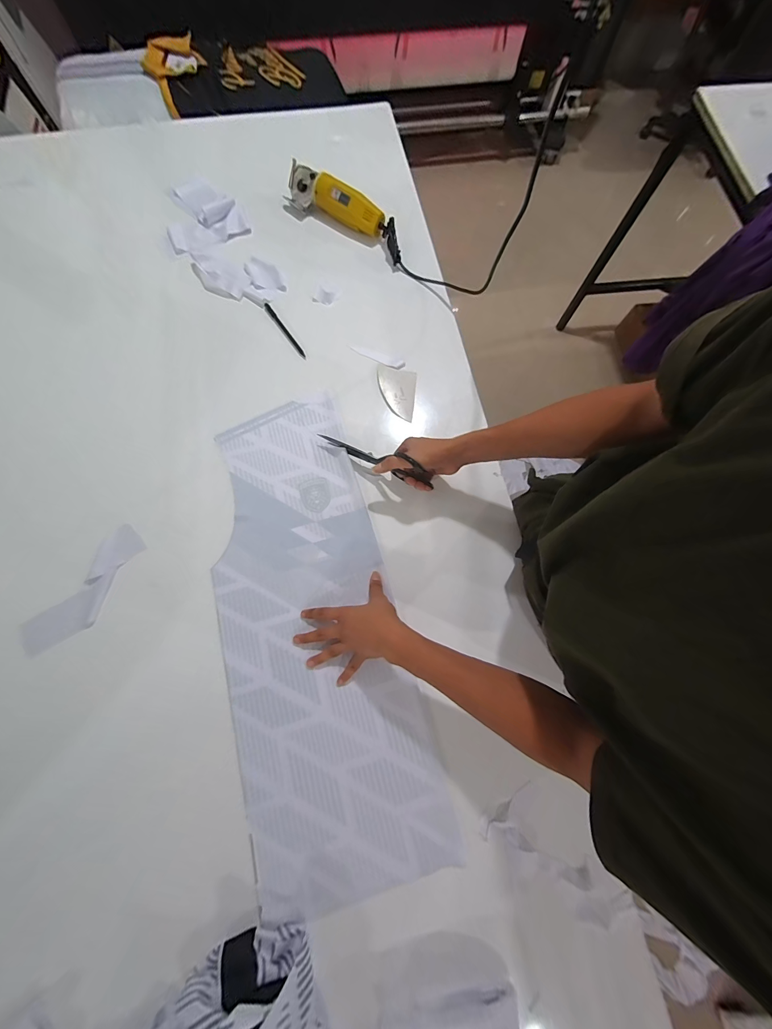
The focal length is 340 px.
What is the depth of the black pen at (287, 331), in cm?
69.9
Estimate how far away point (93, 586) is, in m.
0.54
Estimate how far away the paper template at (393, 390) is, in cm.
66.4
